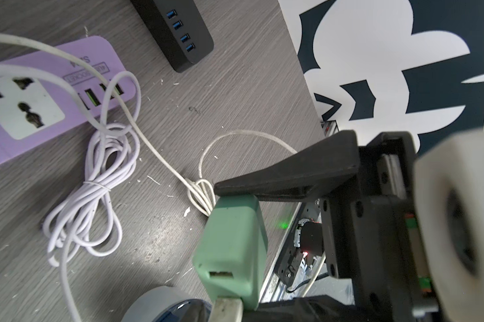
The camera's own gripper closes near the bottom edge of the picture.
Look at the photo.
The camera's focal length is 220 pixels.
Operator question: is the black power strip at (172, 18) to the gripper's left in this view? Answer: yes
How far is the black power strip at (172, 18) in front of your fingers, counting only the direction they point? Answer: About 210 mm.
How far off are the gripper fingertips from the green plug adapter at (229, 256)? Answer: 28 mm, roughly.
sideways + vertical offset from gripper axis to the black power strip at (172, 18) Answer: Shift 74 mm to the left and 131 mm up.
